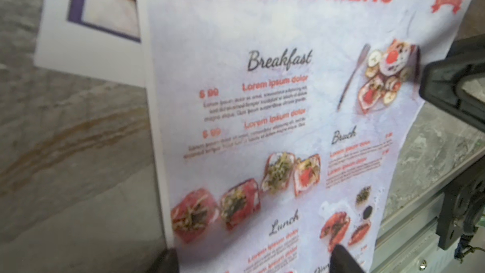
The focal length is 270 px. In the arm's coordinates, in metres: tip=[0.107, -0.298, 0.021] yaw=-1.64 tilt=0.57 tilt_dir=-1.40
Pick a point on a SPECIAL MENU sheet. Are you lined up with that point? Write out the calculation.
SPECIAL MENU sheet: at (300, 4)
Going straight down, the gripper lands at: (234, 231)
Offset right in the picture ≈ 0.026 m
Offset up in the picture ≈ 0.079 m
Picture right, in the arm's axes = (cos(yaw), sin(yaw)) = (cos(-1.64), sin(-1.64)) = (-0.069, -0.998)
Picture up, in the arm's axes = (-sin(yaw), cos(yaw)) = (0.998, -0.069)
Move = offset right × picture right + offset up × picture up = 0.026 × (-0.069, -0.998) + 0.079 × (0.998, -0.069) = (0.077, -0.031) m
Goal = tip + move = (0.107, -0.298) + (0.077, -0.031) = (0.184, -0.329) m
Length of the move = √(0.077² + (-0.031)²) = 0.083 m
Lined up (within 0.02 m)? 0.083 ≥ 0.02, so no
